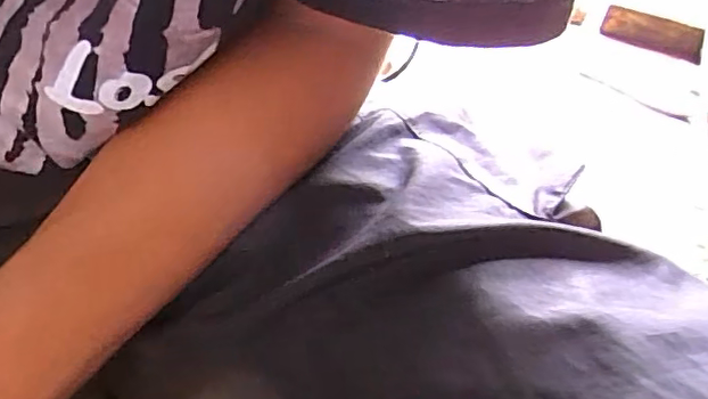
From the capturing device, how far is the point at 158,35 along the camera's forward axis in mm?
226

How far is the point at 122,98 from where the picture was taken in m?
0.248

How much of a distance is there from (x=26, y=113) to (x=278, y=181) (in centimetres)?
11.1

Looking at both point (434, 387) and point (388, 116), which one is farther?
point (388, 116)

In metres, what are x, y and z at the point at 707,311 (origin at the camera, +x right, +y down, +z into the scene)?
(0.122, 0.039, 0.231)

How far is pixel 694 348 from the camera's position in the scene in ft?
0.701

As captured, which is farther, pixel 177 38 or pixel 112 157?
pixel 112 157

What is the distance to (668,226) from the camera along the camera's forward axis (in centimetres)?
91.6

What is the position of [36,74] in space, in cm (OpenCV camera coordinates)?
(-12.9, -5.1, 24.8)

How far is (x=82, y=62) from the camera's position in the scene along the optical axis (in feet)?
0.781

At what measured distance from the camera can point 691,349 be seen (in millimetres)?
214

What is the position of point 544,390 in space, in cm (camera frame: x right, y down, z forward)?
(6.4, 6.4, 22.3)

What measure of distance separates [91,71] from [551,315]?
0.194m

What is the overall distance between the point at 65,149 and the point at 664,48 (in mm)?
1057

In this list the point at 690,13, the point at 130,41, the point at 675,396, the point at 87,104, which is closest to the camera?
the point at 675,396

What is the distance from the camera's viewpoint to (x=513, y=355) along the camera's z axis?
0.232 m

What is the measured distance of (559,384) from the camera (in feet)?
0.726

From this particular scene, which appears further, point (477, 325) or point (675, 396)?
point (477, 325)

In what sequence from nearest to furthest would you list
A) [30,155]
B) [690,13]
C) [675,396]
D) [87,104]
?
[675,396], [87,104], [30,155], [690,13]

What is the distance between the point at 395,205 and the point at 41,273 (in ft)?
0.477

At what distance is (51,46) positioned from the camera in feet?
0.791

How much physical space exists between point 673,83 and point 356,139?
0.923 meters
